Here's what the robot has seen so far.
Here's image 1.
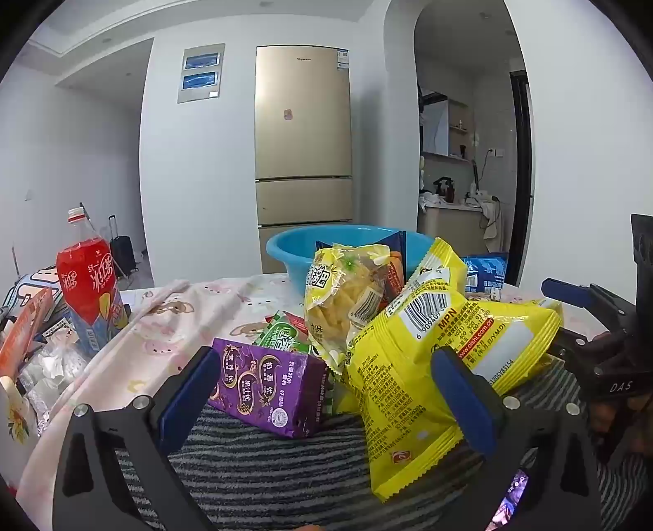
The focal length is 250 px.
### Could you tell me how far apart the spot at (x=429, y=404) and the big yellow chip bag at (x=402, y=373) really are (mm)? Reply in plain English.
Roughly 23 mm in a straight line.

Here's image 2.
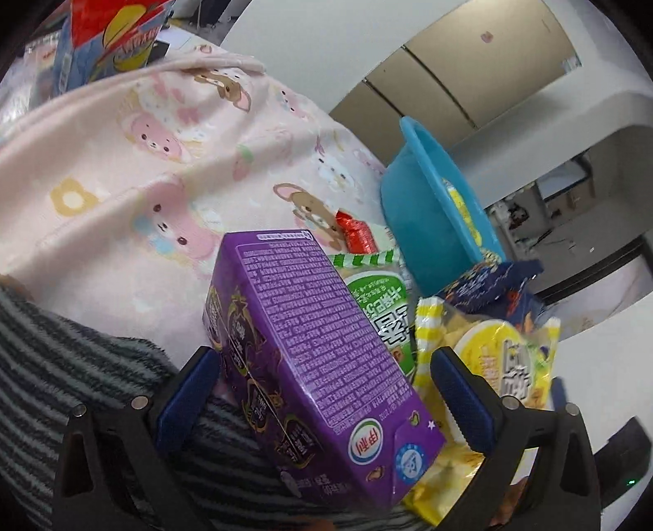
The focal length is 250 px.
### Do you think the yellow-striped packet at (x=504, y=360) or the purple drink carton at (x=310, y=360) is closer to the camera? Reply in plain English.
The purple drink carton, it seems.

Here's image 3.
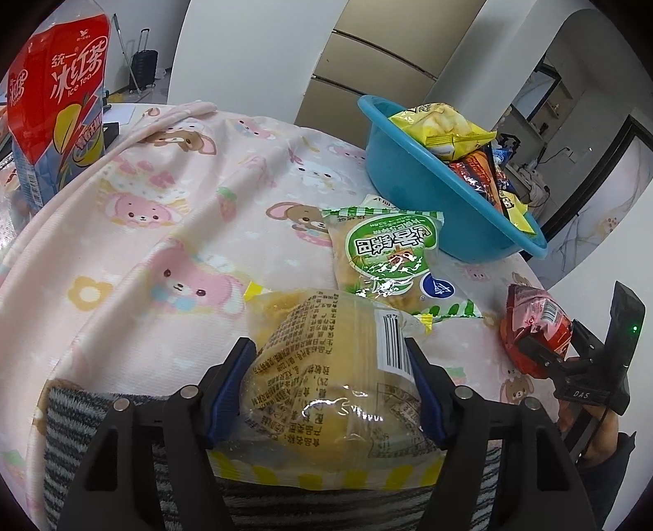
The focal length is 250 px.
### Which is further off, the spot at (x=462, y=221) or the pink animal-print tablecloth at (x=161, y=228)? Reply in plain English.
The spot at (x=462, y=221), by depth.

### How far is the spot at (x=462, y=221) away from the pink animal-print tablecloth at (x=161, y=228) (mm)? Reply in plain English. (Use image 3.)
Close to 277 mm.

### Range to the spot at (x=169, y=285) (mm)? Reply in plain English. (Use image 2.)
Roughly 117 mm from the viewpoint.

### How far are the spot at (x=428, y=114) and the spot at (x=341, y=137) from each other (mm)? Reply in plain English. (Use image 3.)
~1006 mm

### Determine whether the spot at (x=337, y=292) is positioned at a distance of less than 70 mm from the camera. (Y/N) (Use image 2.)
N

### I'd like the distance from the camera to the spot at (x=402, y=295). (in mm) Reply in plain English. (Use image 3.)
It's 148 mm away.

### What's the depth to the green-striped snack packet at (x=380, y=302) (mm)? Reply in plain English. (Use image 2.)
Roughly 146 mm.

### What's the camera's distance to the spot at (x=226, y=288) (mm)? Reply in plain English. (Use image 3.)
That's 156 mm.

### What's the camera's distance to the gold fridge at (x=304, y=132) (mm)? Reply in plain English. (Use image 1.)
Approximately 1208 mm.

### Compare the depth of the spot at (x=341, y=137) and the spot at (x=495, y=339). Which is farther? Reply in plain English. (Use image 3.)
I'd go with the spot at (x=341, y=137).

